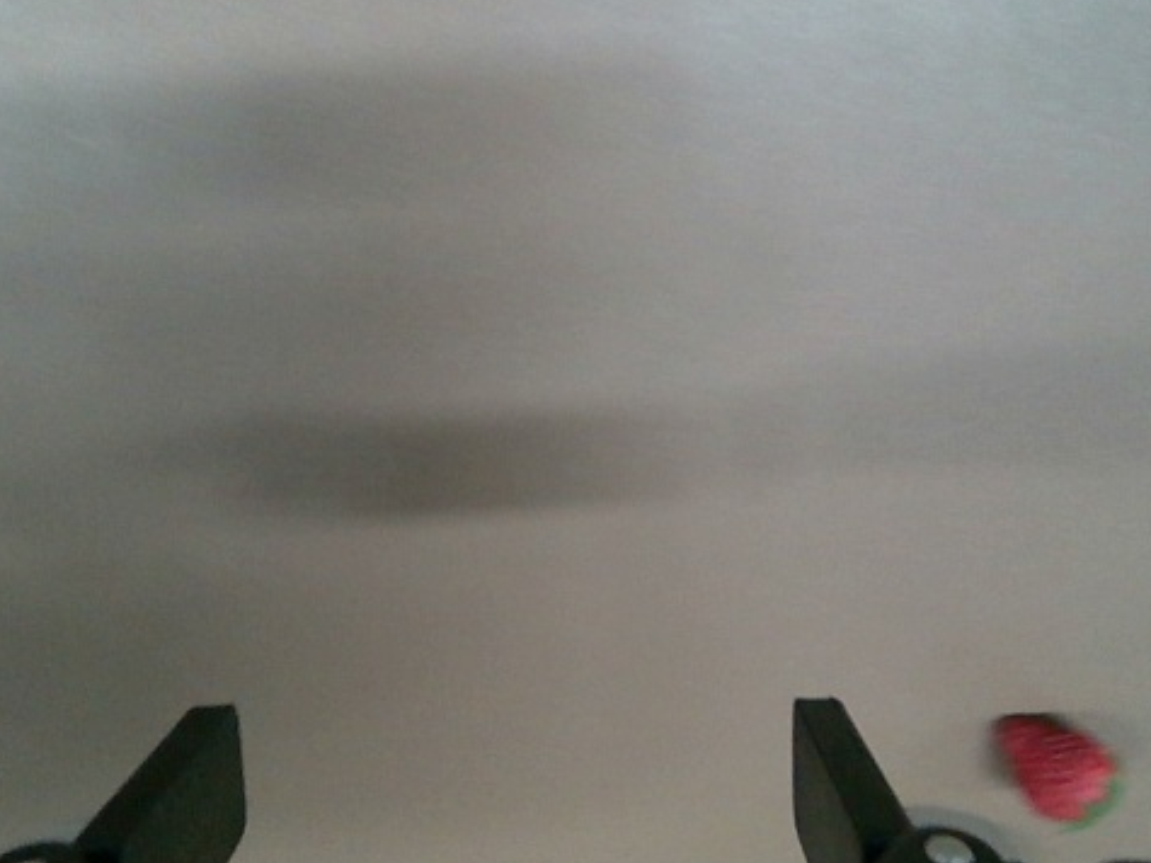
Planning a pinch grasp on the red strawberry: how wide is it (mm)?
28 millimetres

